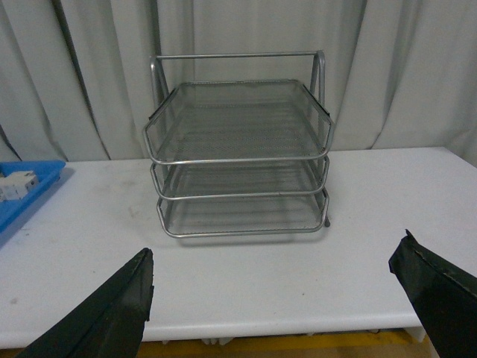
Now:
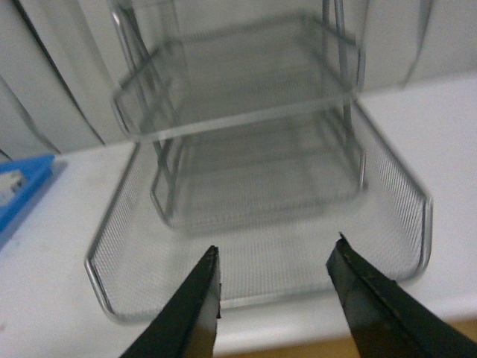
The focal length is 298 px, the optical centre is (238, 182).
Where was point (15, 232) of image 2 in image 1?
[25, 224]
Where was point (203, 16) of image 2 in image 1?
[216, 71]
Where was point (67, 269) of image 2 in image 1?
[73, 260]
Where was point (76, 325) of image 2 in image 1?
hidden
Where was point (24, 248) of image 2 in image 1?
[34, 239]
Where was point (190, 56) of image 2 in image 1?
[200, 99]
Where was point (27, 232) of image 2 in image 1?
[36, 225]
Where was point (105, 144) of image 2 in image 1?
[111, 160]
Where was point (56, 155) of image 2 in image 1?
[66, 163]
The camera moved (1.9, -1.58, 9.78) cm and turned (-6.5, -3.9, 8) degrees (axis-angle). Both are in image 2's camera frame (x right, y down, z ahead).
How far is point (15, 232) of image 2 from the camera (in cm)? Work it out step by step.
In image 1: (25, 224)
Lens distortion: small
With the camera's turn undone = (25, 224) rotated by (6.5, 3.9, -8) degrees = (62, 215)
Parallax in x = 62 − 15 = 47 px
Pixels from centre = 62 − 238 = -176 px
Depth = (focal length × move right − pixels from centre × move ahead) ÷ parallax = (298 × 1.9 − (-176) × 9.78) ÷ 47 = (566.2 − (-1721.28)) ÷ 47 = 2287.48 ÷ 47 = 48.7 cm
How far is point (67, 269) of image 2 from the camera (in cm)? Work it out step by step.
In image 1: (73, 260)
Lens distortion: small
With the camera's turn undone = (73, 260) rotated by (6.5, 3.9, -8) degrees = (112, 242)
Parallax in x = 112 − 67 = 45 px
Pixels from centre = 112 − 238 = -126 px
Depth = (focal length × move right − pixels from centre × move ahead) ÷ parallax = (298 × 1.9 − (-126) × 9.78) ÷ 45 = (566.2 − (-1232.28)) ÷ 45 = 1798.48 ÷ 45 = 40.0 cm
